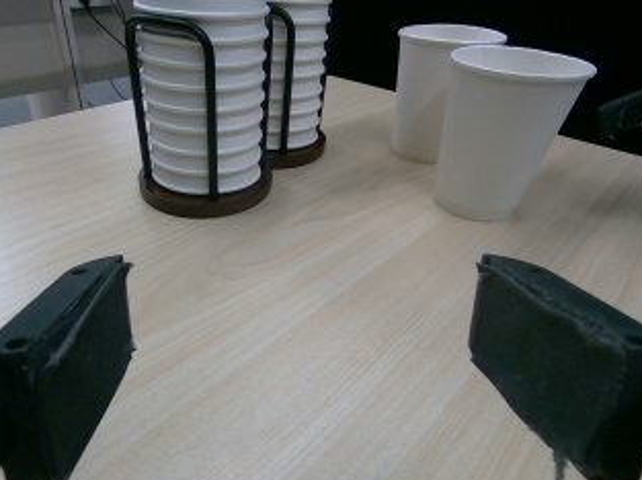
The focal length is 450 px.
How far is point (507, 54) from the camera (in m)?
0.33
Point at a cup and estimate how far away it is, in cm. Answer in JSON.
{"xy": [515, 87], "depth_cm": 27.6}
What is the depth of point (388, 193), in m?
0.36
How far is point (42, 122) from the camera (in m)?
0.47
